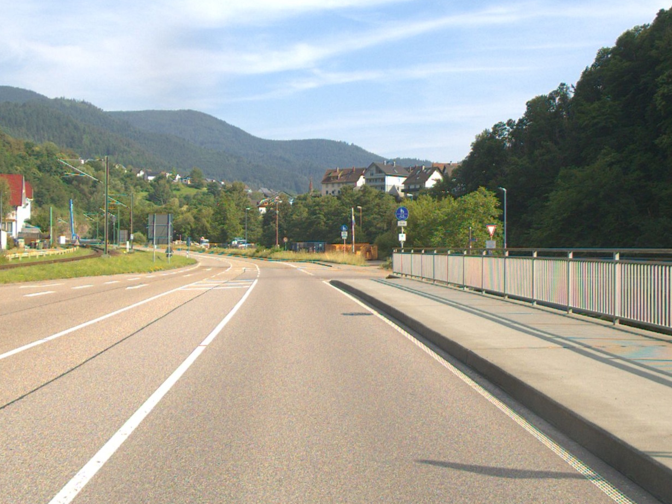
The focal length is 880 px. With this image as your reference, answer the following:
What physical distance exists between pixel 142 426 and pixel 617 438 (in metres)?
3.79

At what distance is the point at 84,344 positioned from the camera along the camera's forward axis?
1340cm

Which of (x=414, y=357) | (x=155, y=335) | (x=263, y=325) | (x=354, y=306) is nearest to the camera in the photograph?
(x=414, y=357)

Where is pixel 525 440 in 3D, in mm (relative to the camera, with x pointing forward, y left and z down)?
(6895, -1469, 1398)

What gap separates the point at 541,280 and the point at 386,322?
3.60 meters

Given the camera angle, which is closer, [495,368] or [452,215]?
[495,368]

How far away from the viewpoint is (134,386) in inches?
372

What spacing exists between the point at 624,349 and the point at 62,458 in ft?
24.8

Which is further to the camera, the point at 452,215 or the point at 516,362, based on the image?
the point at 452,215

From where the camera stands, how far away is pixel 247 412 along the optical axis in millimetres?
7990

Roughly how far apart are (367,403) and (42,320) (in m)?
11.2

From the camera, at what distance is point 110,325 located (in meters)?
16.7

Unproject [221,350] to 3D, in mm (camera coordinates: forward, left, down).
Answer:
(12903, 1674, 1373)

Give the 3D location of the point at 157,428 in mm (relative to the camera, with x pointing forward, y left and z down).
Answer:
(7243, 1465, 1380)

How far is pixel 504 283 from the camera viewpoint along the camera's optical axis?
22096 millimetres

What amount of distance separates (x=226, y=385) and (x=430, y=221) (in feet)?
224

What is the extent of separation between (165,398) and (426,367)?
3.68 metres

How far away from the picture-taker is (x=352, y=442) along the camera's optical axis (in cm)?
677

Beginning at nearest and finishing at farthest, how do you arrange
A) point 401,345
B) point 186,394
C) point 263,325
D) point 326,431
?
point 326,431 → point 186,394 → point 401,345 → point 263,325

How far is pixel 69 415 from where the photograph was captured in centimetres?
778

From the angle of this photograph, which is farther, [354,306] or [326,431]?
[354,306]

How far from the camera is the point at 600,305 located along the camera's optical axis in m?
15.4

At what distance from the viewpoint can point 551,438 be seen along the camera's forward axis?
23.1 ft
